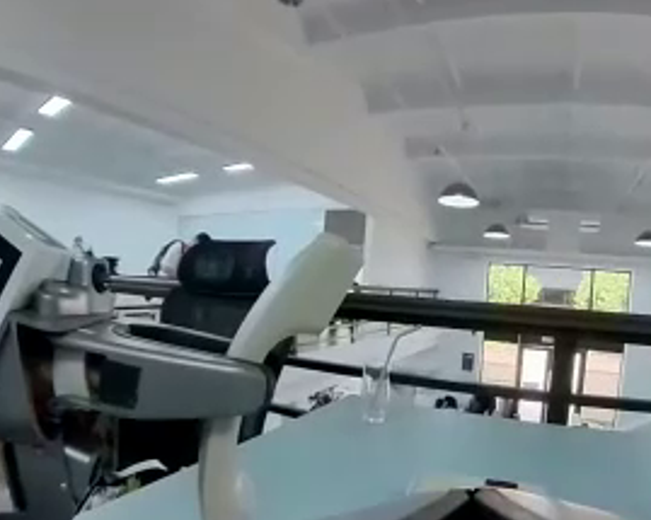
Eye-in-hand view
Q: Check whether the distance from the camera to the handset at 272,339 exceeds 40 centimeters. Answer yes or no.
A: No
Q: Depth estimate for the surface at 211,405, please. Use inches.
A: Approx. 6.8 inches
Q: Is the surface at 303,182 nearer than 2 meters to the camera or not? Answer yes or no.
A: No
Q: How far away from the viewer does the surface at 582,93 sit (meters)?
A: Approx. 3.526 meters
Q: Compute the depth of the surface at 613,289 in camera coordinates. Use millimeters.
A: Approx. 4862 millimeters
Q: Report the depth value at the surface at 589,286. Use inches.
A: Approx. 200.9 inches
